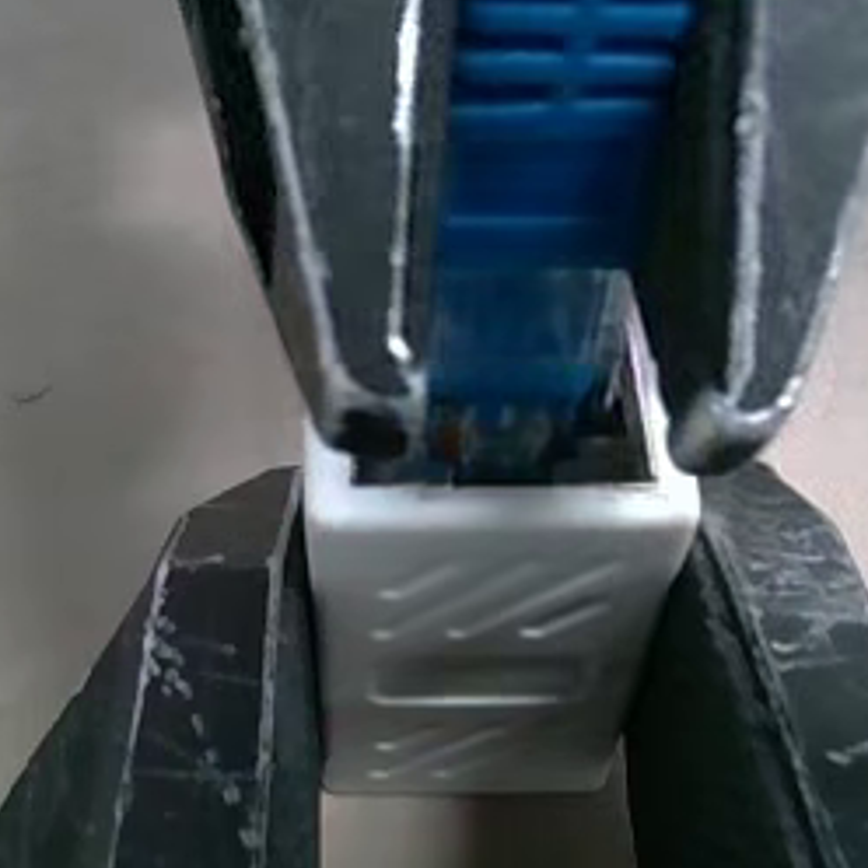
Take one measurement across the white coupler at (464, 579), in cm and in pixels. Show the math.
Real size: about 2.1 cm
Edge pixels: (314, 592), (680, 561)
Size in the image = sqrt((680 - 314)^2 + (592 - 561)^2) = 367 px
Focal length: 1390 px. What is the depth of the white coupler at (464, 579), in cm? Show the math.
Distance from the camera = focal length * real size / size in the image = 1390 * 2.1 / 367 = 8.0 cm
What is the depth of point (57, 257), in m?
0.120
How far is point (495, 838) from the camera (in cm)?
8.6
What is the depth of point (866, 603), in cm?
7.4
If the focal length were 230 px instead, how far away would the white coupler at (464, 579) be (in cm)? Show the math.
Distance from the camera = focal length * real size / size in the image = 230 * 2.1 / 367 = 1.3 cm
